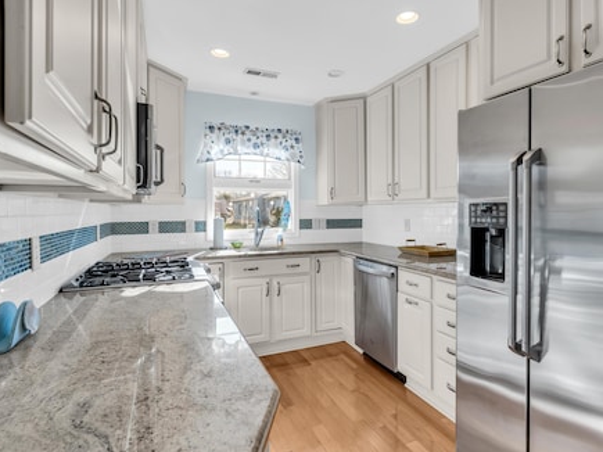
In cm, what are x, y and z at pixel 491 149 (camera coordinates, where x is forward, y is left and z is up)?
(147, -82, 33)

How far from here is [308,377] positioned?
2.81m

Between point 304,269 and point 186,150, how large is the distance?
61.2 inches

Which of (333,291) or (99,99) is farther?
(333,291)

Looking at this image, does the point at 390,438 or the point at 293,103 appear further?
the point at 293,103

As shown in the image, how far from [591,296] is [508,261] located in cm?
29

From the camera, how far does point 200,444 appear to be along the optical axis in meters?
0.63

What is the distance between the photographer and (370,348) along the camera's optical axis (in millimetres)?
2929

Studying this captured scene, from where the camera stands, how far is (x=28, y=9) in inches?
14.5

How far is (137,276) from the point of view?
197cm

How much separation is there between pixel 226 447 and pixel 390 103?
2879mm

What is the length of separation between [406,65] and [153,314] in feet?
8.05

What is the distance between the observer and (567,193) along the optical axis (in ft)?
3.84

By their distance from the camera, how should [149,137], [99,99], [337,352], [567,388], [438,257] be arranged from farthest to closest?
[337,352], [438,257], [149,137], [567,388], [99,99]

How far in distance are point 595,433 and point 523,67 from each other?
1400 mm

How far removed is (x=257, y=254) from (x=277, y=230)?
2.33 ft

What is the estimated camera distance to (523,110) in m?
1.32

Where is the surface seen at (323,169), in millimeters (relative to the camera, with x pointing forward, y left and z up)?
(3595, -237, 579)

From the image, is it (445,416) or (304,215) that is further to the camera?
(304,215)

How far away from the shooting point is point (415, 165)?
8.82 feet

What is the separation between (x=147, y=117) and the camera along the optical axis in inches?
69.1

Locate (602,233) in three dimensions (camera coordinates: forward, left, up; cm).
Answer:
(108, -96, -2)

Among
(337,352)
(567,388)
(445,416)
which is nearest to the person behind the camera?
(567,388)
